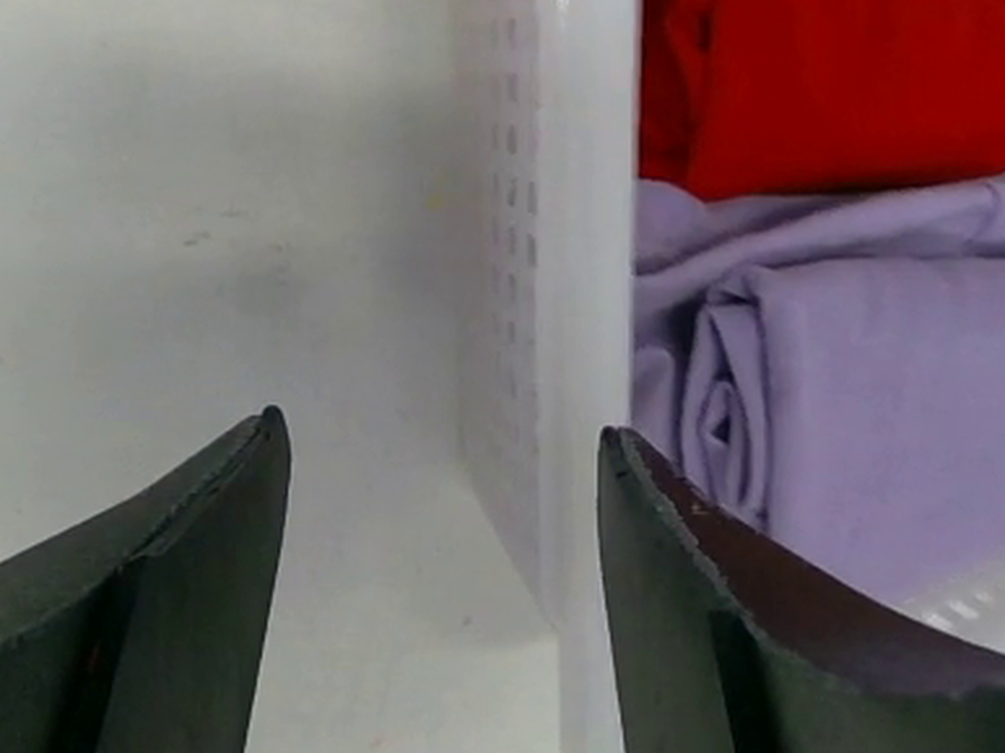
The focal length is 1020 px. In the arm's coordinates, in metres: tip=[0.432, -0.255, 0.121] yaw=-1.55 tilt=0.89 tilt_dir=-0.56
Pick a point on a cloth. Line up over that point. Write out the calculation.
Cloth: at (920, 380)
Spot straight below the gripper: (204, 332)
Offset right in the picture ≈ 0.129 m
Offset up in the picture ≈ -0.007 m
Picture right, in the arm's axes = (cos(yaw), sin(yaw)) = (cos(-1.55), sin(-1.55)) = (0.021, -1.000)
Picture up, in the arm's axes = (-sin(yaw), cos(yaw)) = (1.000, 0.021)
Move = offset right × picture right + offset up × picture up = 0.129 × (0.021, -1.000) + (-0.007) × (1.000, 0.021) = (-0.004, -0.129) m
New position = tip + move = (0.432, -0.255) + (-0.004, -0.129) = (0.428, -0.384) m
Distance to move = √((-0.004)² + (-0.129)²) = 0.129 m
Lined up already (within 0.02 m)? 0.129 ≥ 0.02, so no
